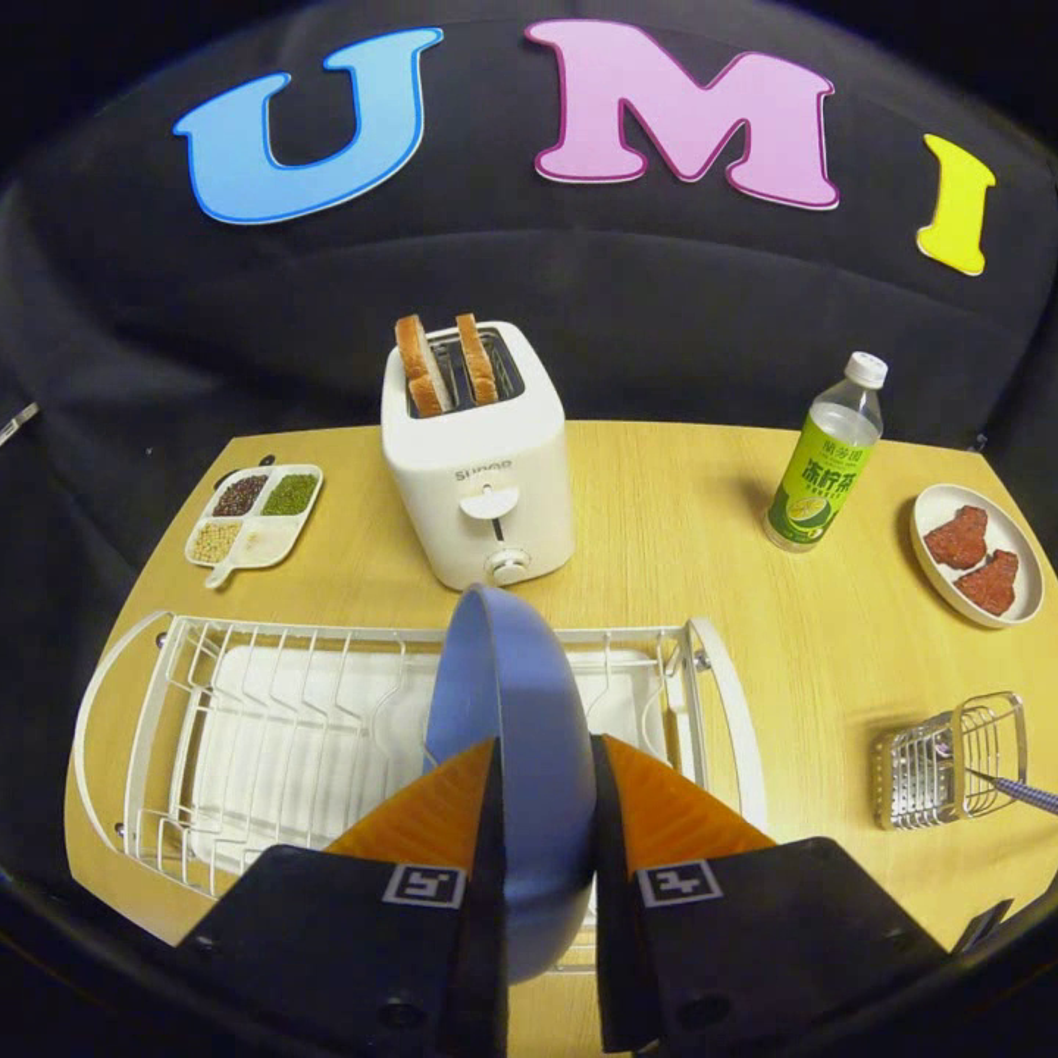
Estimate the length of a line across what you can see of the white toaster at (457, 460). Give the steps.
Real span ~ 11.5 cm
Edges: (393, 473), (566, 440)
Span in pixels = sqrt((566 - 393)**2 + (473 - 440)**2) = 176 px
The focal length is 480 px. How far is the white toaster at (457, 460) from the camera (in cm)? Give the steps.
Distance = focal length * real span / span in pixels = 480 * 11.5 / 176 = 31.4 cm
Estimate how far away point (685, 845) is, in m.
0.078
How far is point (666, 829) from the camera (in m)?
0.086
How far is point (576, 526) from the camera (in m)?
0.470
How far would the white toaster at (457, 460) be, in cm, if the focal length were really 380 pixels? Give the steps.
Distance = focal length * real span / span in pixels = 380 * 11.5 / 176 = 24.8 cm
